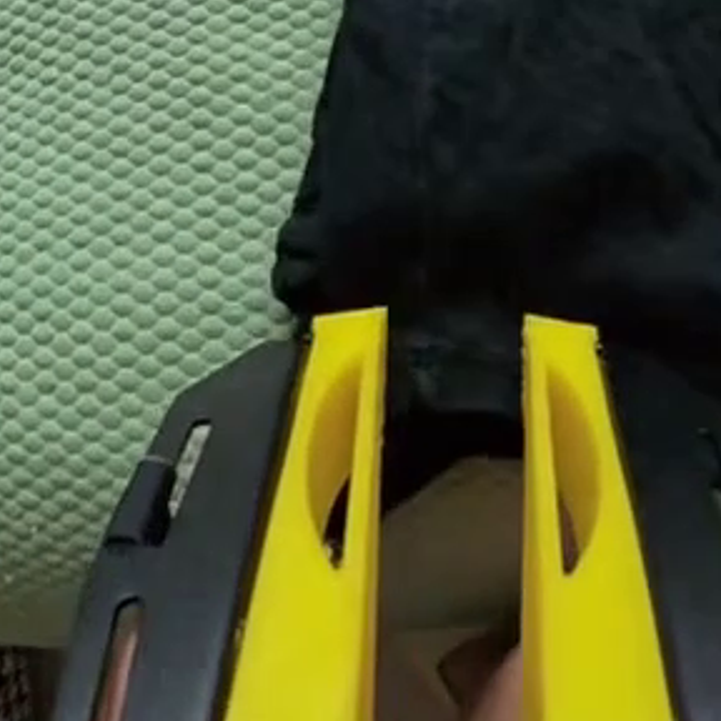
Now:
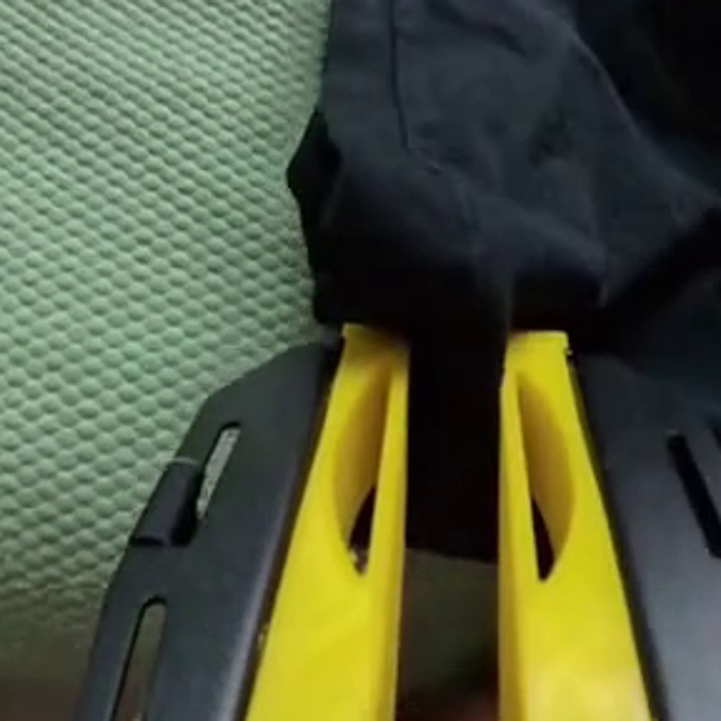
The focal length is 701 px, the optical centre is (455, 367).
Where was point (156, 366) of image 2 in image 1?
[150, 293]
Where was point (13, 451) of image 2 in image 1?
[16, 417]
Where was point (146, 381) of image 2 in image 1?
[141, 313]
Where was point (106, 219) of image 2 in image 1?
[77, 137]
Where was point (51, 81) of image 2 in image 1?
[3, 5]
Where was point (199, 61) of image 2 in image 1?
out of view
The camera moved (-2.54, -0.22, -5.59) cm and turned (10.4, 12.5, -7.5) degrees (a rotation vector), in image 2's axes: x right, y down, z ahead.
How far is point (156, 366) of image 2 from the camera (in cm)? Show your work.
Match in image 1: (150, 293)
Lens distortion: too large to triangulate
Estimated depth: about 22.9 cm
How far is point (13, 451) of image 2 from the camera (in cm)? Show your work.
Match in image 1: (16, 417)
Lens distortion: too large to triangulate
Estimated depth: about 20.8 cm
